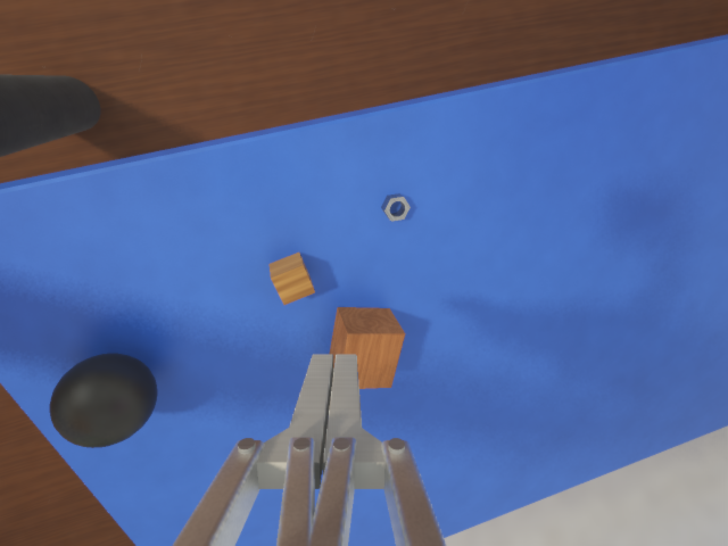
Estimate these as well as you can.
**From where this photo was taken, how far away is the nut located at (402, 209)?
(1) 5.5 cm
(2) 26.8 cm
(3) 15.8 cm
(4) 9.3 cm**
2

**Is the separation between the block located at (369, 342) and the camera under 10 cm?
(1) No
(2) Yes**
1

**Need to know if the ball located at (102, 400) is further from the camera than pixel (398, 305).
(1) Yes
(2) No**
2

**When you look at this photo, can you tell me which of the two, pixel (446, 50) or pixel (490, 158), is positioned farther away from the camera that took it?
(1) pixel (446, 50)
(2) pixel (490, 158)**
1

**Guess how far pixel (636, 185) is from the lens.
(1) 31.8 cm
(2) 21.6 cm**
1

